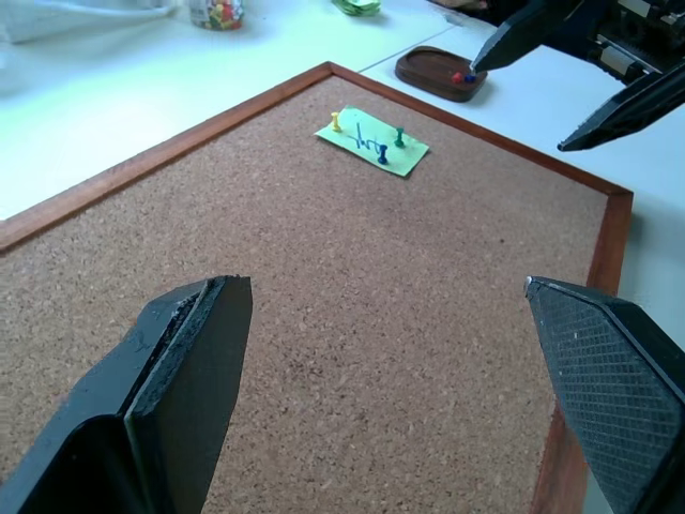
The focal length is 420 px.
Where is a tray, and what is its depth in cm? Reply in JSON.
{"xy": [434, 78], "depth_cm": 40.1}
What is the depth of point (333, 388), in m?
0.185
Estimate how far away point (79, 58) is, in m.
0.333
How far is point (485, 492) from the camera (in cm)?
16.5
